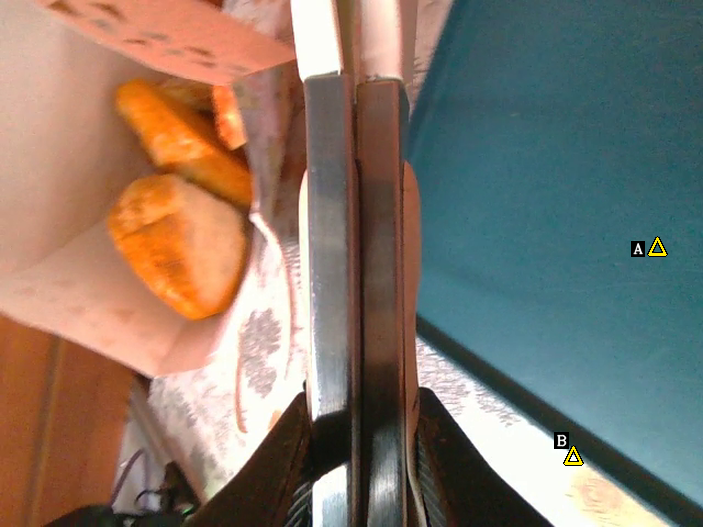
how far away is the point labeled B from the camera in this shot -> roughly 21 cm
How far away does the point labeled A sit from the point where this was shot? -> roughly 19 cm
